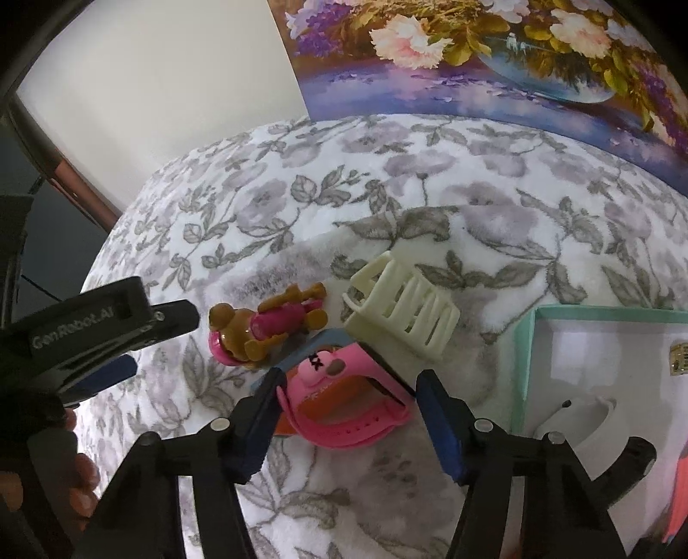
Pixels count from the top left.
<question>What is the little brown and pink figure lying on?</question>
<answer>It is lying on the floral-patterned fabric.</answer>
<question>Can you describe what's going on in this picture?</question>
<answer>A gripper with two dark jaws is reaching toward a few small items lying on a fuzzy fabric with a grey floral pattern. Among them are a pink wristband-like item, a small brown and pink figure and a cream slotted plastic piece. An open box with a mint-green rim sits on the right, and a colourful flower painting is at the top.</answer>
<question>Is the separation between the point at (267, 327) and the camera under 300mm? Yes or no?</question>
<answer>yes</answer>
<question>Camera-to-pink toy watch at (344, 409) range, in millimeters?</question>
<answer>134</answer>
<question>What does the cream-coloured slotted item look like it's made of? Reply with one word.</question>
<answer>Plastic</answer>
